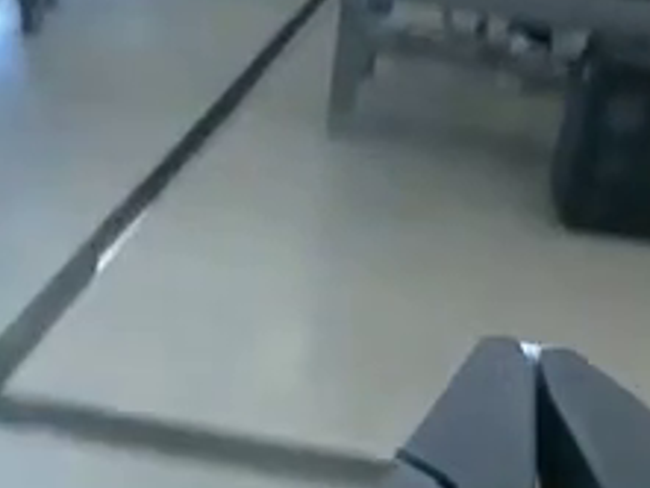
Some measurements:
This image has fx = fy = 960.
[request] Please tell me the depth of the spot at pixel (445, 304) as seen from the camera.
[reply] 6.8 feet
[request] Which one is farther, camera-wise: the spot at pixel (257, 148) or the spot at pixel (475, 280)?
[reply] the spot at pixel (257, 148)
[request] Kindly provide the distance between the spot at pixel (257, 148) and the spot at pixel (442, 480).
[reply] 8.6 feet
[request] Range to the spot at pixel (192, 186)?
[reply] 8.0 feet
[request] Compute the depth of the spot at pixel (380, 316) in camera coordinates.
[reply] 6.6 feet
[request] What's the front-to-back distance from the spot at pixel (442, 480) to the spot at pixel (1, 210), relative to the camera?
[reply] 7.1 feet
